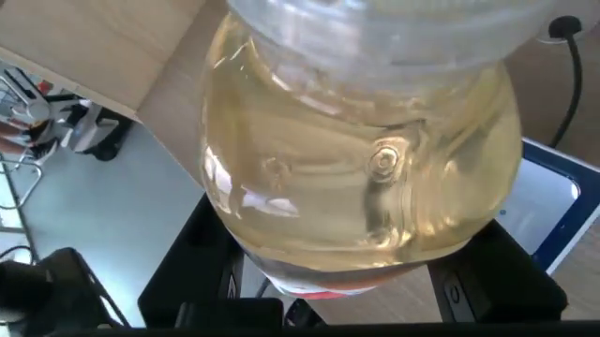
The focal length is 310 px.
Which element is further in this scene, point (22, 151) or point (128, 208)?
point (22, 151)

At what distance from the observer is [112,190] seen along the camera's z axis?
6.091ft

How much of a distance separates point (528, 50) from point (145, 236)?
5.634 ft

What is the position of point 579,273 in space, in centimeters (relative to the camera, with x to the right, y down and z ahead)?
(22.9, 8.8, 25.0)

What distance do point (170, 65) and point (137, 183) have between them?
134.0 centimetres

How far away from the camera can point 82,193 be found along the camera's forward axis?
200.8cm

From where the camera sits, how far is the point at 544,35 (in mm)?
324

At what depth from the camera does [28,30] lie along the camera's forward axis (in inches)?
19.02

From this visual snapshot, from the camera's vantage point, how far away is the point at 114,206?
179.4 centimetres

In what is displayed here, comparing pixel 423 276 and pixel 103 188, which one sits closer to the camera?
pixel 423 276

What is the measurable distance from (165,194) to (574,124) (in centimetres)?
167.0

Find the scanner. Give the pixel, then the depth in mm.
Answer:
(548, 202), 222 mm

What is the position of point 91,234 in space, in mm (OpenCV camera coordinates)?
(-1251, 409, 1817)

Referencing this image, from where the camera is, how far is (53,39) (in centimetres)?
51.0

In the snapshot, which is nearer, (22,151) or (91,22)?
(91,22)

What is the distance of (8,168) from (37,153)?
287 millimetres

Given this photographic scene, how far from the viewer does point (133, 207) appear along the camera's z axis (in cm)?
171.0

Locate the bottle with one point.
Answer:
(366, 187)

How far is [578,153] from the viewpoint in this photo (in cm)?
27.6
